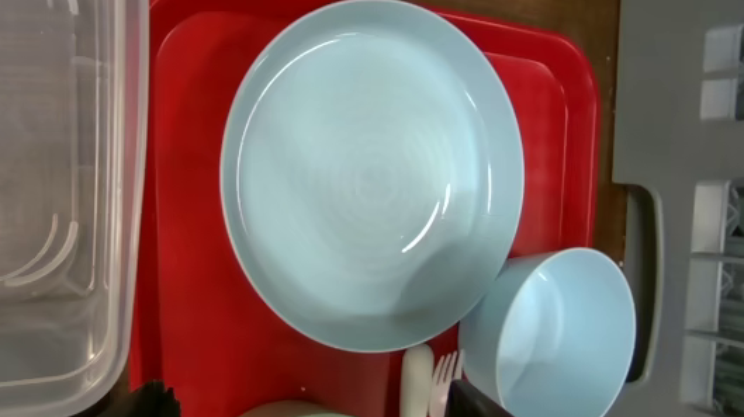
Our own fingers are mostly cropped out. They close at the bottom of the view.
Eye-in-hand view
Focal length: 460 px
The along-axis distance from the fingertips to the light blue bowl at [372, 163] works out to 18 cm.
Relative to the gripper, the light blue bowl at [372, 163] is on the right.
